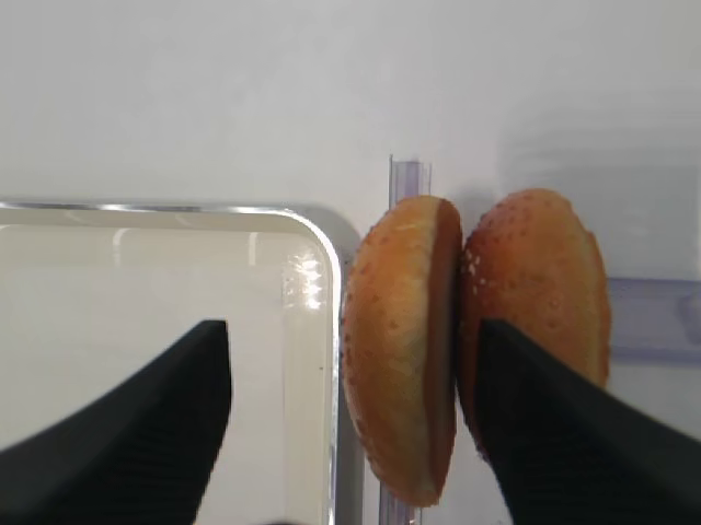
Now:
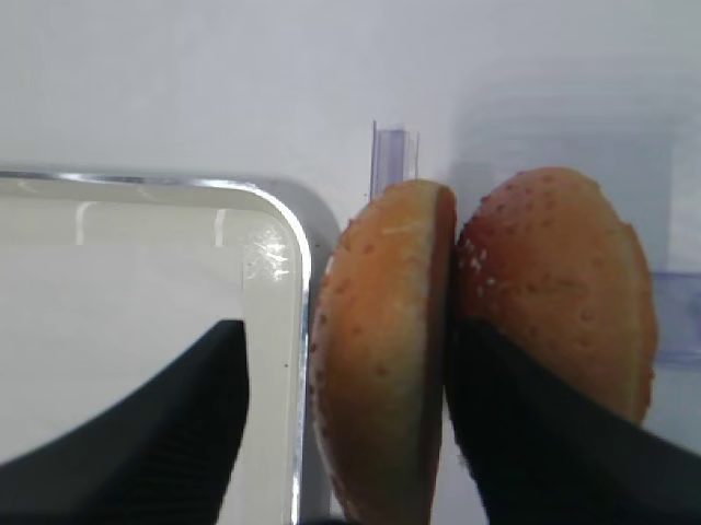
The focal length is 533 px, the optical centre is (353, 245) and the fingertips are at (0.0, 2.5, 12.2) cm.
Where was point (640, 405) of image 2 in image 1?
[601, 374]
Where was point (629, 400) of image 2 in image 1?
[591, 369]
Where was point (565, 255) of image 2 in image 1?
[538, 257]
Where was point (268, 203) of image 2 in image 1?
[301, 224]
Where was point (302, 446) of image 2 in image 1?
[337, 436]
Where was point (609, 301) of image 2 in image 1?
[571, 292]
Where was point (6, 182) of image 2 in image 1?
[53, 212]
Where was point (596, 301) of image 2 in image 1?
[560, 292]
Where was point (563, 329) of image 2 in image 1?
[536, 315]
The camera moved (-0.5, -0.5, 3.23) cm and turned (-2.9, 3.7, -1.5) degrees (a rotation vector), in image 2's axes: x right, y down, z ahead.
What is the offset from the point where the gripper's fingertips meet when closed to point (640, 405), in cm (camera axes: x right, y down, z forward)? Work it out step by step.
Same point in image 1: (601, 374)
Lens distortion: small
With the camera's turn undone = (601, 374) rotated by (2.9, -3.7, 1.5) degrees = (555, 348)
Parallax in x = 555 - 640 = -85 px
Pixels from centre = 555 - 353 = 202 px
Depth = (focal length * move right - pixels from centre * move ahead) / parallax = (533 * (-0.5) - 202 * 3.23) / (-85) = (-266.5 - 652.46) / (-85) = -918.96 / (-85) = 10.8 cm
Right of the camera = (x - centre x) * depth / focal length = (640 - 353) * 10.8 / 533 = 5.8 cm
Down from the camera = (y - centre y) * depth / focal length = (405 - 245) * 10.8 / 533 = 3.2 cm
From the fingertips = (right, down, depth) - fingertips = (5.8, 3.2, 10.8) - (0.0, 2.5, 12.2) = (5.8, 0.7, -1.4) cm
Between the fingers? no
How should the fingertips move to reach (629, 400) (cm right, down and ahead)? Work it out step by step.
Same point in image 1: (591, 369)
Lens distortion: small
With the camera's turn undone = (591, 369) rotated by (2.9, -3.7, 1.5) degrees = (546, 344)
Parallax in x = 546 - 629 = -83 px
Pixels from centre = 546 - 353 = 193 px
Depth = (focal length * move right - pixels from centre * move ahead) / parallax = (533 * (-0.5) - 193 * 3.23) / (-83) = (-266.5 - 623.39) / (-83) = -889.89 / (-83) = 10.7 cm
Right of the camera = (x - centre x) * depth / focal length = (629 - 353) * 10.7 / 533 = 5.5 cm
Down from the camera = (y - centre y) * depth / focal length = (400 - 245) * 10.7 / 533 = 3.1 cm
From the fingertips = (right, down, depth) - fingertips = (5.5, 3.1, 10.7) - (0.0, 2.5, 12.2) = (5.5, 0.6, -1.5) cm
Between the fingers? no
